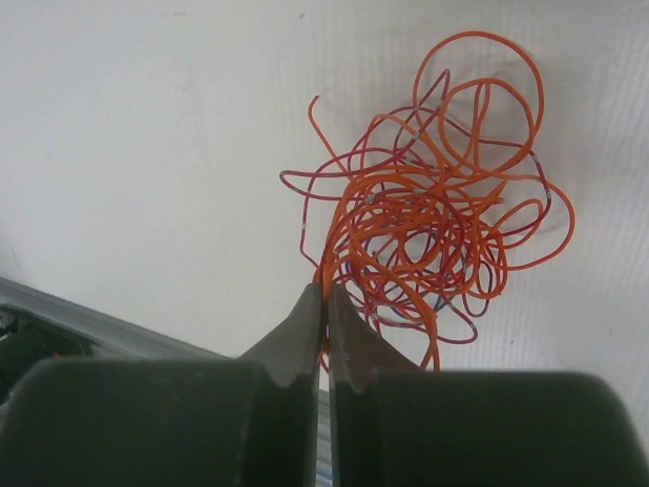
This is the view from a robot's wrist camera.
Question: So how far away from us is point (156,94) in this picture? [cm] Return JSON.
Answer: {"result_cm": 28.8}

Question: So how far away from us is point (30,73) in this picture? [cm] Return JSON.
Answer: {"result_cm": 34.1}

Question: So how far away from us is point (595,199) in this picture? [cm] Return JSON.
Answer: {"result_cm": 19.1}

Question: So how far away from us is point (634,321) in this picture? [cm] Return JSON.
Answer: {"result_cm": 20.8}

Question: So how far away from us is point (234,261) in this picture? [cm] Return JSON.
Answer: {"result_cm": 31.7}

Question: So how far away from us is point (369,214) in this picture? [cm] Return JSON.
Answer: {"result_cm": 18.5}

